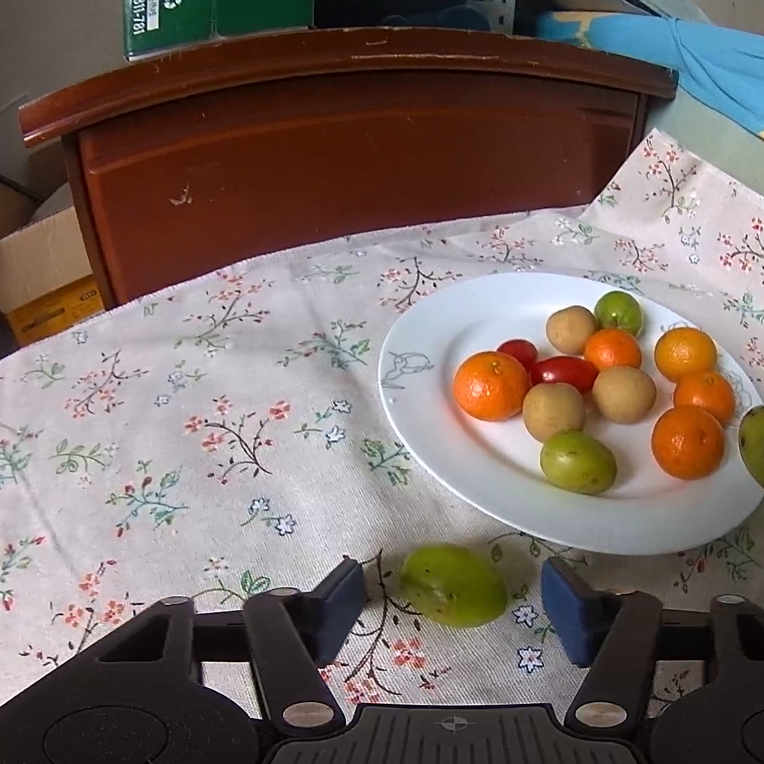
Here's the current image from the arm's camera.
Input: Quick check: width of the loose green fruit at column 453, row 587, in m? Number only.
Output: 0.035
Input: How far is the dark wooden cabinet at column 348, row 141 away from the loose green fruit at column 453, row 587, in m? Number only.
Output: 0.285
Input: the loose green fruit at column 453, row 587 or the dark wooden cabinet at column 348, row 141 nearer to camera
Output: loose green fruit
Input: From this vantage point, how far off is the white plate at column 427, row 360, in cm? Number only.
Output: 24.2
